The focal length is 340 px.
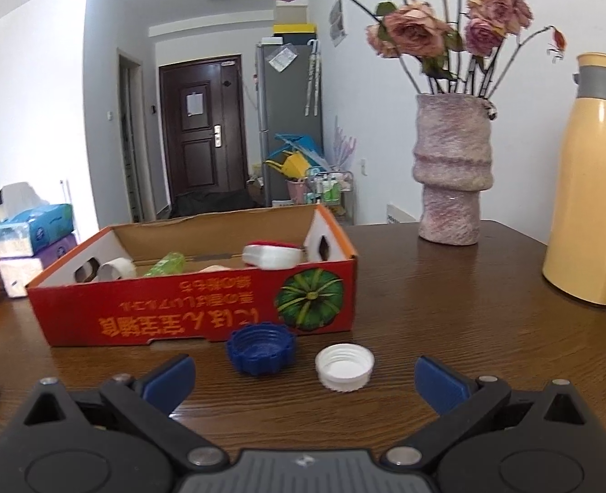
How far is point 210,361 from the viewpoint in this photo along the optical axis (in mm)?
262

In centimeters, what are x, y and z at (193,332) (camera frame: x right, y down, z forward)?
(-9.7, 7.4, 28.0)

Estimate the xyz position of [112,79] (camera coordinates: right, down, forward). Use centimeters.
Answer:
(-186.6, -169.1, 265.2)

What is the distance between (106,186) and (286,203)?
1669mm

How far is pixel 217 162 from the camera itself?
4477 mm

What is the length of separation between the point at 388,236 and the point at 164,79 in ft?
15.16

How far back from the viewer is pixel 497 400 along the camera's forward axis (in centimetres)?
6.9

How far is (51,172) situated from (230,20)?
2.98 metres

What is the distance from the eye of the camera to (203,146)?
4.38 m

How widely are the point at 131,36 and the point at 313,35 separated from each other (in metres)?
2.15

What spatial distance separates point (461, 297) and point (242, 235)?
0.31m

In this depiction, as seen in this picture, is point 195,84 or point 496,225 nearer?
point 496,225

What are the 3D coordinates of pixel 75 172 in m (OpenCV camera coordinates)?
(-1.841, -0.647, 2.251)

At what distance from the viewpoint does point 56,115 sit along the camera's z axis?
206.5cm

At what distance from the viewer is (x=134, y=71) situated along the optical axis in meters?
3.35

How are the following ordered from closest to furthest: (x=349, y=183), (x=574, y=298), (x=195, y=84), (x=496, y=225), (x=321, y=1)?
(x=574, y=298) < (x=496, y=225) < (x=349, y=183) < (x=321, y=1) < (x=195, y=84)

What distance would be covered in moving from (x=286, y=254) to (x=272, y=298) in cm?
6.0

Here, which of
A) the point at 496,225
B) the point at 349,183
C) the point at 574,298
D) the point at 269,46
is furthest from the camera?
the point at 269,46

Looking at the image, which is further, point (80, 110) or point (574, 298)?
point (80, 110)

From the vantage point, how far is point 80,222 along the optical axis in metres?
2.38

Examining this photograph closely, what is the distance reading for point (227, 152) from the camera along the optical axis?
4.45m

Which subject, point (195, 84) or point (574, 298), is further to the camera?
point (195, 84)

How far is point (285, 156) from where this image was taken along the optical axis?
271.4 centimetres
